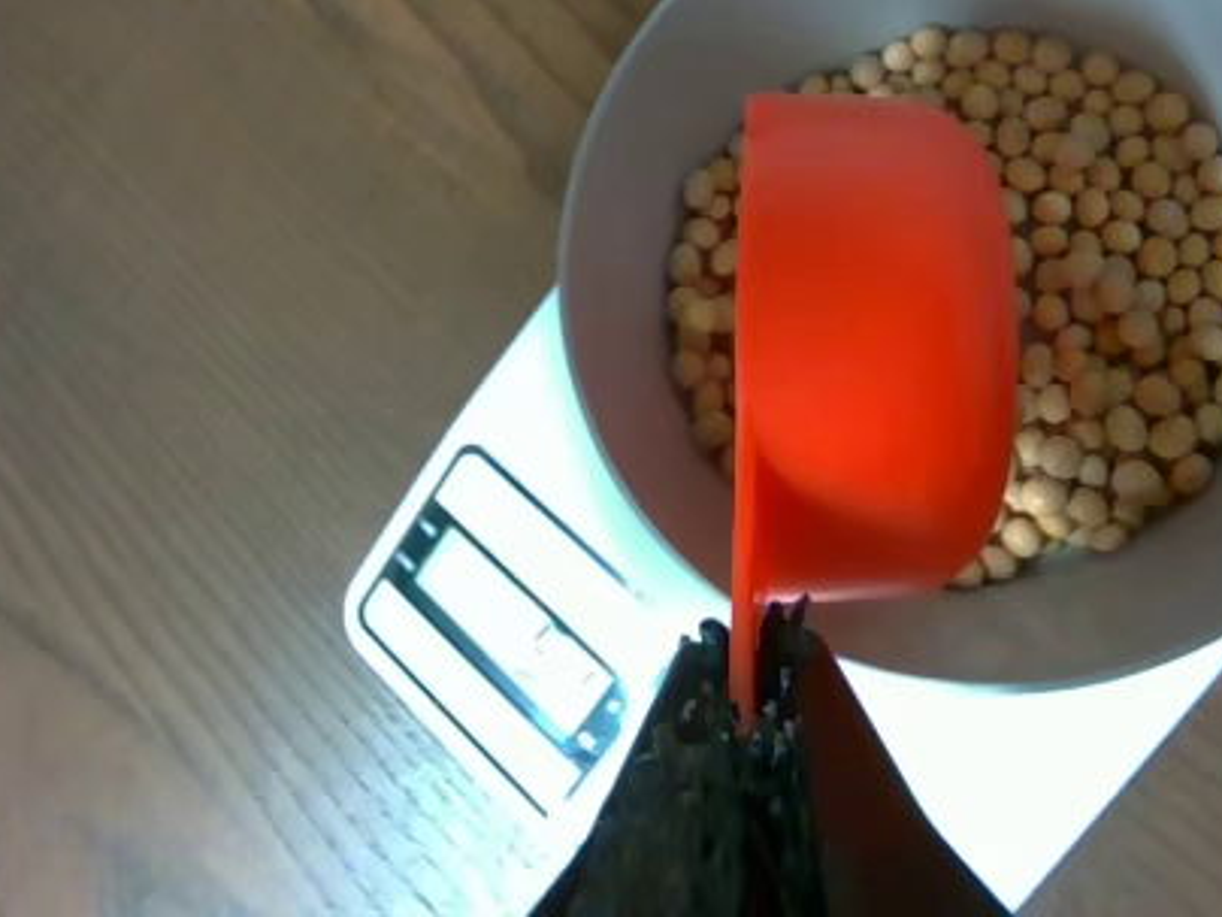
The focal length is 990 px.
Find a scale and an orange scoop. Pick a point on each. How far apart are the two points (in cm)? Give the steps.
Scale: pixel (521, 609), depth ≈ 21.8 cm
Orange scoop: pixel (875, 252), depth ≈ 9.8 cm
Gap in the image plane ≈ 8.9 cm
Depth gap = 21.8 - 9.8 = 12.0 cm
Total distance = √(gap in the image plane² + depth gap²) = √(8.9² + 12.0²) = 14.9 cm
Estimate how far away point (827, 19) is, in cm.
16.7
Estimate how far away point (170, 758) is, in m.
0.262
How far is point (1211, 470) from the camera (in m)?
0.155
